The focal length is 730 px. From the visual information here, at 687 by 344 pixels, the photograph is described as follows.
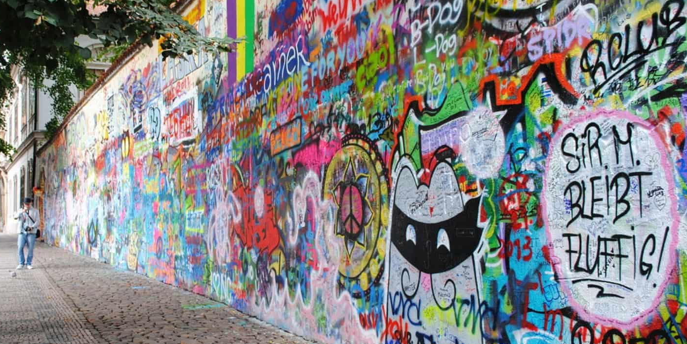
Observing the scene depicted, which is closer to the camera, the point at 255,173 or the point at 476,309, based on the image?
the point at 476,309

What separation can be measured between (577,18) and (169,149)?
9.40m

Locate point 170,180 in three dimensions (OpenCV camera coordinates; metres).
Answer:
(-2.89, 0.13, 12.11)

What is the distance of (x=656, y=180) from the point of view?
3.25m

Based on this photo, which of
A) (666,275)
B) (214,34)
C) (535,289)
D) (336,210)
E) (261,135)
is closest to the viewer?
(666,275)

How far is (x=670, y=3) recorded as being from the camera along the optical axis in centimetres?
320

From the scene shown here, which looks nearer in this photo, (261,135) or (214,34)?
(261,135)

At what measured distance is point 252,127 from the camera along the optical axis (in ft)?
28.0

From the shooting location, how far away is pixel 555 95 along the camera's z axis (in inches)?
153

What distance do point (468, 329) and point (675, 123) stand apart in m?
2.00

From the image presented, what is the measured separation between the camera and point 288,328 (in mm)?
7511

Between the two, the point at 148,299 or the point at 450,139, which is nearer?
the point at 450,139

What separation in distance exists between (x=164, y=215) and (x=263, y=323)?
195 inches

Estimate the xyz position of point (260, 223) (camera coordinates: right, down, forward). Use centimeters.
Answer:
(-95, 58, 833)

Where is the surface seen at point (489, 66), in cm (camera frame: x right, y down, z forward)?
(88, -63, 442)

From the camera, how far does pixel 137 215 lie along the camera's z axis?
14.5 meters

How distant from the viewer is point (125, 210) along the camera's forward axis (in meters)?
15.4

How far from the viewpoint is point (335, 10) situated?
21.6 feet

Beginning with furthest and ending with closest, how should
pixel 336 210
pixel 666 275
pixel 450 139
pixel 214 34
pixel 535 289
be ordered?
pixel 214 34, pixel 336 210, pixel 450 139, pixel 535 289, pixel 666 275

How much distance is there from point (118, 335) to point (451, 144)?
455 centimetres

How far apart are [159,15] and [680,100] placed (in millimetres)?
5568

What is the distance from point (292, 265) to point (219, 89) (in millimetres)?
3286

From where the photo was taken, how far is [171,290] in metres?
11.5
